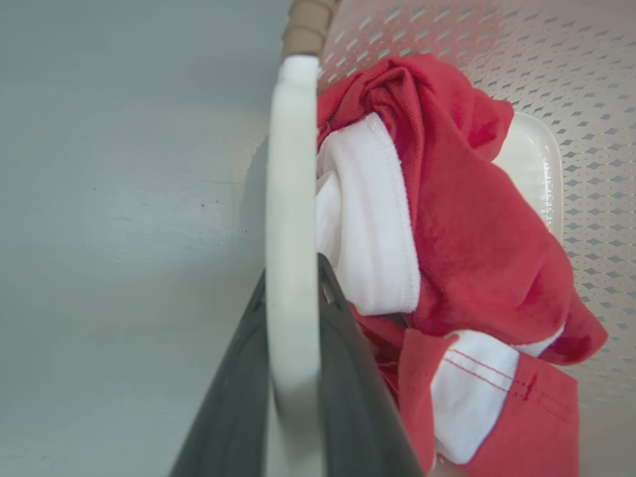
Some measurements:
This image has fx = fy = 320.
the spot at pixel [98, 420] depth value (m) ... 0.181
the spot at pixel [471, 391] or the spot at pixel [187, 110] farther away ... spot at pixel [187, 110]
dist the spot at pixel [79, 97] to the spot at pixel [426, 153] (m) ... 0.193
the spot at pixel [187, 110] ↔ the spot at pixel [98, 420] distance (m) ... 0.200
range to the spot at pixel [426, 153] (m) ... 0.141
nearest to cam (the spot at pixel [470, 445]|the spot at pixel [6, 291]) ... spot at pixel [470, 445]
the spot at pixel [79, 97] range from camera (m) ... 0.177
dist the spot at pixel [470, 445] to the spot at pixel [471, 391] (m) ... 0.021
